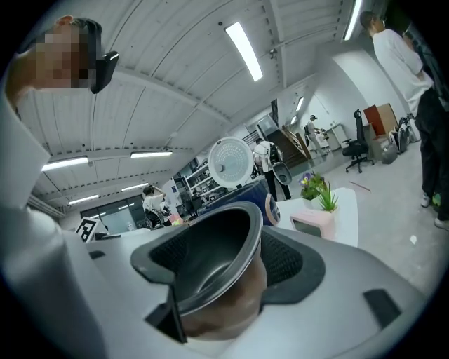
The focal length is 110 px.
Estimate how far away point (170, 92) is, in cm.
132.3
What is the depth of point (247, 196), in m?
0.288
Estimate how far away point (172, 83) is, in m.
1.335
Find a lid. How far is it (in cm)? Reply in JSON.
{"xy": [231, 161], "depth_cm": 54.4}
